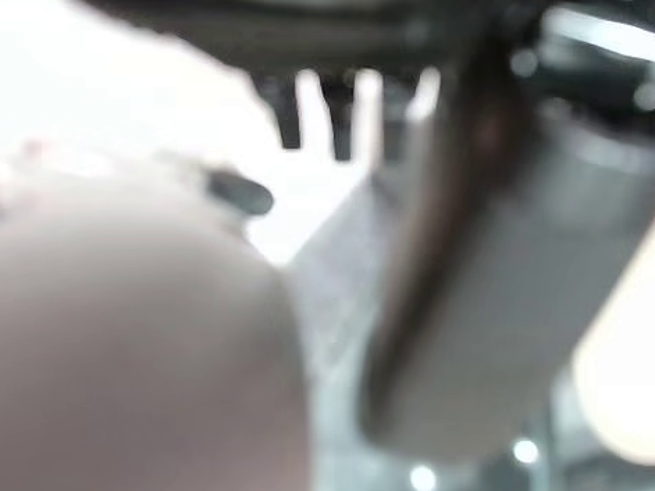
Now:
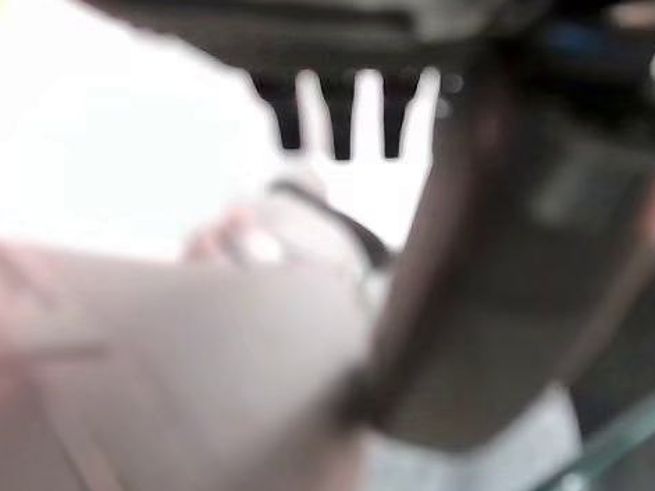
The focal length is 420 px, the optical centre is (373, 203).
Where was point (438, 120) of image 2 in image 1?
on the gripper
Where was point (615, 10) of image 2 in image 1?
on the gripper
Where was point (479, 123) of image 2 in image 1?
on the gripper
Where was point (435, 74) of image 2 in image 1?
on the gripper
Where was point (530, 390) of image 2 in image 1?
on the gripper
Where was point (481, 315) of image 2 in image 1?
on the gripper
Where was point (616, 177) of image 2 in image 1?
on the gripper
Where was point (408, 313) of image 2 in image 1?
on the gripper
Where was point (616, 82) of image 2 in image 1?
on the gripper
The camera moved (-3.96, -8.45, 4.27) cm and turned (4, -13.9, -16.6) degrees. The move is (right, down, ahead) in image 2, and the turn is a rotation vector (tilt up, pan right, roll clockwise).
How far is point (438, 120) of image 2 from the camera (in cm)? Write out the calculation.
Match in image 1: it moves with the camera, so can't triangulate
Depth by eye ≈ 6.8 cm
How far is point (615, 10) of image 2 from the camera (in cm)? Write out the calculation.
Match in image 1: it moves with the camera, so can't triangulate
Depth by eye ≈ 4.7 cm
